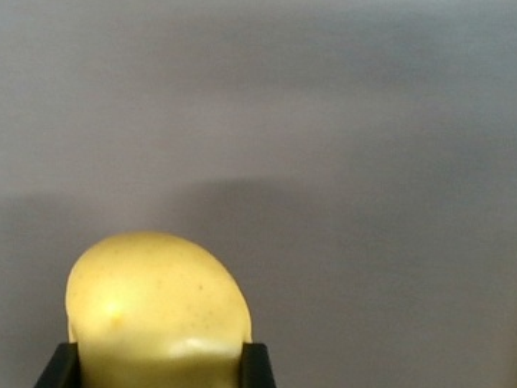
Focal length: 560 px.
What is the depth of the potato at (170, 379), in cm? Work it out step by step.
Physical span ≈ 4.0 cm
Edges: (82, 379), (237, 379)
Span in the image = 237 - 82 = 155 px
Distance from the camera = focal length × physical span / span in the image = 560 × 4.0 / 155 = 14.5 cm
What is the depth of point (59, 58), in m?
0.212
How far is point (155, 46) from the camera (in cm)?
21.3
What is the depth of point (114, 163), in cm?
22.3
